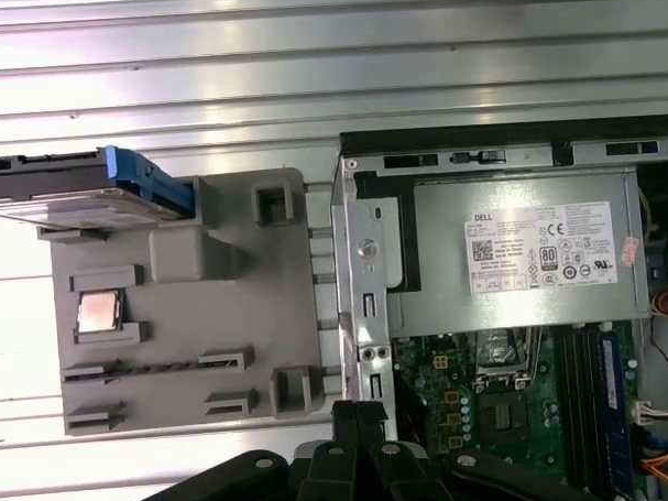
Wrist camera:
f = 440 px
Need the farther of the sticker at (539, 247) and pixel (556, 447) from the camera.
The more distant is pixel (556, 447).

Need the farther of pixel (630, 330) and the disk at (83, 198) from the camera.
The more distant is pixel (630, 330).

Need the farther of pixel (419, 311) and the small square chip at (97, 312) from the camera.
The more distant is the small square chip at (97, 312).

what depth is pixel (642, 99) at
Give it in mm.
Close to 395 mm.

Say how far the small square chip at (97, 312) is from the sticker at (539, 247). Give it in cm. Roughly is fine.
Around 33 cm, point to point.

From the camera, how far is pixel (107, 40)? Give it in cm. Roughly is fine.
It's 38 cm away.

